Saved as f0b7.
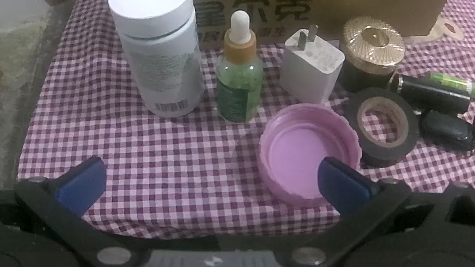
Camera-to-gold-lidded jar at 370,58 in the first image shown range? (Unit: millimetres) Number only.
252
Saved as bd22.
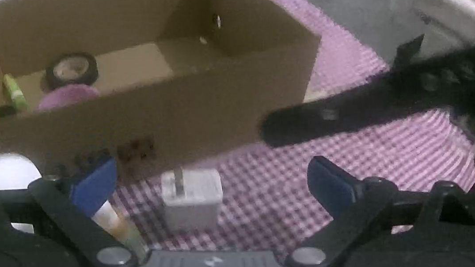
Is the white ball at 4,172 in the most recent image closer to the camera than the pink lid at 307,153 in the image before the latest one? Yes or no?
yes
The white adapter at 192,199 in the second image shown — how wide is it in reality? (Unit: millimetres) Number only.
45
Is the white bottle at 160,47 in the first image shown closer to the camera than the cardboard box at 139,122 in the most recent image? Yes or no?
yes
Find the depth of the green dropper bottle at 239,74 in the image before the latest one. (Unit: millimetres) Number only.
229
